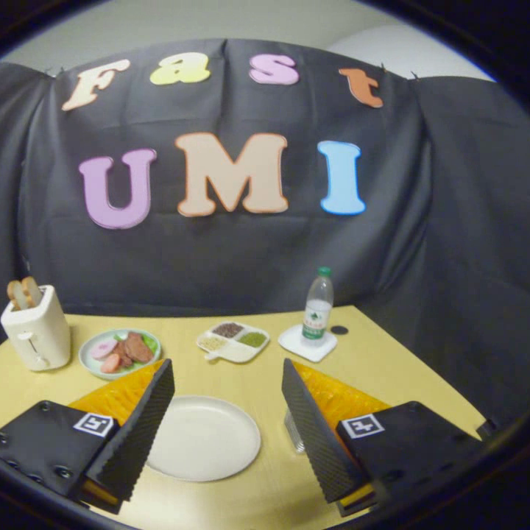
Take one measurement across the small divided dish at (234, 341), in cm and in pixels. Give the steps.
Real size ≈ 17.7 cm
Edges: (197, 338), (265, 345)
Apparent size = √((265 - 197)² + (345 - 338)²) = 68 px
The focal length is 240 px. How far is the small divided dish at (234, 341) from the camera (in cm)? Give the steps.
Distance from the camera = focal length × real size / apparent size = 240 × 17.7 / 68 = 62.5 cm
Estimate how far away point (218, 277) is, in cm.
84.9
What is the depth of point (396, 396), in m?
0.35
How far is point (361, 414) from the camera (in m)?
0.07
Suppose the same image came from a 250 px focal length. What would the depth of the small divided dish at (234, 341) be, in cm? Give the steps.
Distance from the camera = focal length × real size / apparent size = 250 × 17.7 / 68 = 65.1 cm
